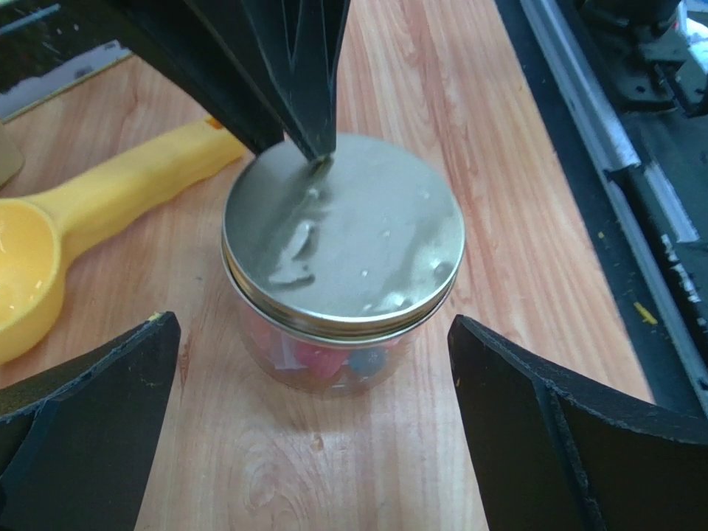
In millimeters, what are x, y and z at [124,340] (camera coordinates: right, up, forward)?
(-57, -19, 114)

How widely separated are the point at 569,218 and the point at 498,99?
0.097 meters

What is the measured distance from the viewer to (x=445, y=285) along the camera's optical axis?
0.496 feet

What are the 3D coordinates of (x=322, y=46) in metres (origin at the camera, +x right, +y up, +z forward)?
(-0.011, 0.071, 0.156)

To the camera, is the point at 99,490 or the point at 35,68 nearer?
the point at 99,490

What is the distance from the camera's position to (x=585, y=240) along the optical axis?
259 millimetres

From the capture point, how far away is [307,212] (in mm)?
159

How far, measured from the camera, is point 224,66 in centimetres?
15.3

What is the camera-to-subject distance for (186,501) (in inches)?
6.55

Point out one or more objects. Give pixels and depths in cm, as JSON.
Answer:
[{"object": "jar", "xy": [311, 323], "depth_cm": 14.2}, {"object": "black rail", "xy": [669, 276], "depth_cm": 25.8}, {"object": "metal lid", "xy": [344, 232], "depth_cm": 15.6}]

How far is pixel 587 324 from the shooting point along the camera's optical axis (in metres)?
0.231

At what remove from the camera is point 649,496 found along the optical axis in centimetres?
6.4

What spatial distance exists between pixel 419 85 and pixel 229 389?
0.739ft

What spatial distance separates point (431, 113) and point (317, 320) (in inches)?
7.87

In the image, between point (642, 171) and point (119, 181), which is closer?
point (119, 181)

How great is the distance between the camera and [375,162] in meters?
0.175

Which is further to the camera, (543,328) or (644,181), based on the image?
(644,181)

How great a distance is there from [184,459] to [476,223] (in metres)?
0.178
